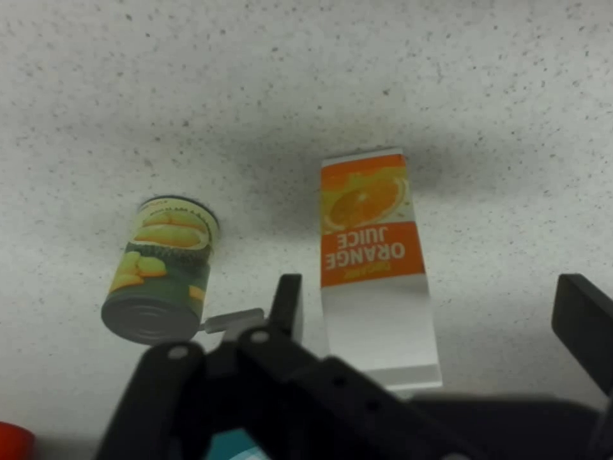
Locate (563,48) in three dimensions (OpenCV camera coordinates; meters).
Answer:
(0.100, -0.070, 0.176)

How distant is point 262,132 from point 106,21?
0.234ft

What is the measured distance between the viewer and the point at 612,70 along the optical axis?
18.2 centimetres

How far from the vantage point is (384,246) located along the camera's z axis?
0.574 feet

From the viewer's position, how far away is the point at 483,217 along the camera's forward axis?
248 mm

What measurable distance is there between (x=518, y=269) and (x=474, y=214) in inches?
2.48

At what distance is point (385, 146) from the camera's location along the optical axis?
0.703ft

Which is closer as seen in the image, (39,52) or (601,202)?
(39,52)

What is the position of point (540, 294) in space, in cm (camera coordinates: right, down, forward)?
(15.5, 4.3, 30.1)

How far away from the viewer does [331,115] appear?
0.20 m

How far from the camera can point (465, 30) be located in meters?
0.17

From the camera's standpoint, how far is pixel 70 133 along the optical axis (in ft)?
0.71

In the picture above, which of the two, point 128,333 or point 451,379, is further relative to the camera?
point 451,379

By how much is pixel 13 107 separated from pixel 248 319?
0.18m

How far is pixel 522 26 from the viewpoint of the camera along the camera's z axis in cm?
17.0

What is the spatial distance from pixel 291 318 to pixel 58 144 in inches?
6.11

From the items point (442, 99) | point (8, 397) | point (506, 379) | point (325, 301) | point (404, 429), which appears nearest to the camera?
point (404, 429)

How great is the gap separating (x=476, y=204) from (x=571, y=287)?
10.3cm

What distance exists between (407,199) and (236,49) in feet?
0.29

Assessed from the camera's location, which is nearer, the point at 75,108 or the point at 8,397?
the point at 75,108

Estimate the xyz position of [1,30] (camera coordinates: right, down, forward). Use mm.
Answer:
(-113, -74, 181)

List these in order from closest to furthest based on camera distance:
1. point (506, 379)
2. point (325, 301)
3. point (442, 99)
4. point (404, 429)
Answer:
point (404, 429) < point (325, 301) < point (442, 99) < point (506, 379)

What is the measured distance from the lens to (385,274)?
0.550ft
